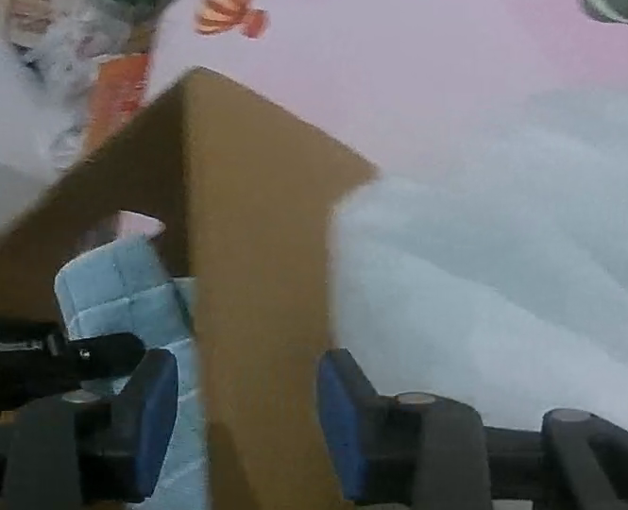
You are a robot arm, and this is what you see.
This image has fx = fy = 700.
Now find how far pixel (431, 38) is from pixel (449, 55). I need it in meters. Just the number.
0.016
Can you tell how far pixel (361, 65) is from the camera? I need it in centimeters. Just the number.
36.1
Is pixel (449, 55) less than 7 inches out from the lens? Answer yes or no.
no
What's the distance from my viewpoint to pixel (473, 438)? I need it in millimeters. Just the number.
90
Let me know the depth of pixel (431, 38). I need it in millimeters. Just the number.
336
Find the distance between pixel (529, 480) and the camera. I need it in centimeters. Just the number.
9.0
